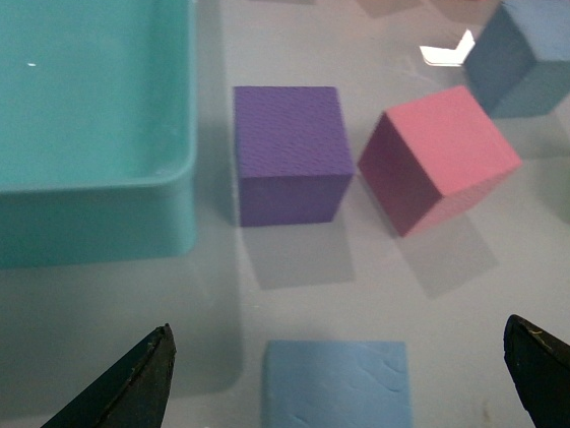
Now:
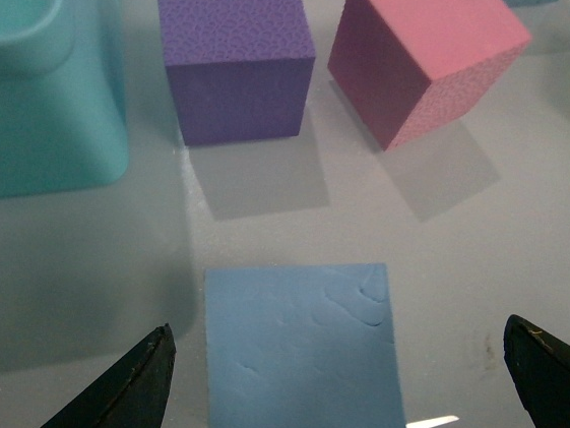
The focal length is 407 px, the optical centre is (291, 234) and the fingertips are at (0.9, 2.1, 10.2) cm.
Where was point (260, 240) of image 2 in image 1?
[298, 308]
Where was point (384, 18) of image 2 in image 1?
[408, 146]
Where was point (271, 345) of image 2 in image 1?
[317, 402]
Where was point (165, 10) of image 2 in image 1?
[241, 133]
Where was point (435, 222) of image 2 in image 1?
[443, 299]
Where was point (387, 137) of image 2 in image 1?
[405, 228]
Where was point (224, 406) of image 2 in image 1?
out of view
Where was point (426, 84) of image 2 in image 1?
[438, 197]
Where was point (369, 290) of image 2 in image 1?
[391, 362]
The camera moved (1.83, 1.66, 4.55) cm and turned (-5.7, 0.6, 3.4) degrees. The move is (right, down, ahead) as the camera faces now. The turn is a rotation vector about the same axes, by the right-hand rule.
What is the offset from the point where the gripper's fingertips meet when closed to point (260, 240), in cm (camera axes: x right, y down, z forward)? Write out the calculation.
In image 1: (298, 308)
Lens distortion: small
Corrected for the turn = (298, 308) rotated by (5.7, -0.6, -3.4) degrees = (297, 266)
Parallax in x = 297 - 260 = 37 px
Pixels from centre = 297 - 291 = 6 px
Depth = (focal length * move right - pixels from centre * move ahead) / parallax = (407 * 1.83 - 6 * 4.55) / 37 = (744.81 - 27.3) / 37 = 717.51 / 37 = 19.4 cm
Right of the camera = (x - centre x) * depth / focal length = (260 - 291) * 19.4 / 407 = -1.5 cm
Down from the camera = (y - centre y) * depth / focal length = (240 - 234) * 19.4 / 407 = 0.3 cm
Offset = (right, down, depth) - fingertips = (-1.5, 0.3, 19.4) - (0.9, 2.1, 10.2) = (-2.4, -1.8, 9.2) cm
Between the fingers? no
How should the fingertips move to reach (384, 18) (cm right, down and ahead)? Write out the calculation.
In image 1: (408, 146)
Lens distortion: small
Corrected for the turn = (408, 146) rotated by (5.7, -0.6, -3.4) degrees = (400, 96)
Parallax in y = 96 - 18 = 78 px
Pixels from centre = 96 - 234 = -138 px
Depth = (focal length * move down - pixels from centre * move ahead) / parallax = (407 * 1.66 - (-138) * 4.55) / 78 = (675.62 - (-627.9)) / 78 = 1303.52 / 78 = 16.7 cm
Right of the camera = (x - centre x) * depth / focal length = (384 - 291) * 16.7 / 407 = 3.8 cm
Down from the camera = (y - centre y) * depth / focal length = (18 - 234) * 16.7 / 407 = -8.9 cm
Offset = (right, down, depth) - fingertips = (3.8, -8.9, 16.7) - (0.9, 2.1, 10.2) = (2.9, -11.0, 6.5) cm
Between the fingers? no
